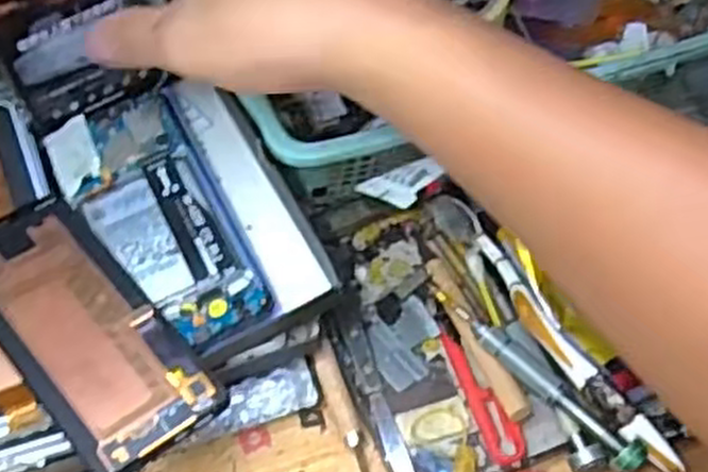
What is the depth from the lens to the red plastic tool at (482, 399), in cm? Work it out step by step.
Edge pixels: (445, 326), (507, 470)
Actual span parallel to the image plane ≈ 7.9 cm
Apparent span = √((507 − 445)² + (470 − 326)²) = 157 px
Focal length ≈ 840 px
Distance = focal length × actual span ÷ apparent span = 840 × 7.9 ÷ 157 = 42.3 cm
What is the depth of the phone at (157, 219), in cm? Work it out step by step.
Edge pixels: (95, 112), (224, 335)
Actual span parallel to the image plane ≈ 12.8 cm
Apparent span = √((224 − 95)² + (335 − 112)²) = 258 px
Distance = focal length × actual span ÷ apparent span = 840 × 12.8 ÷ 258 = 41.7 cm
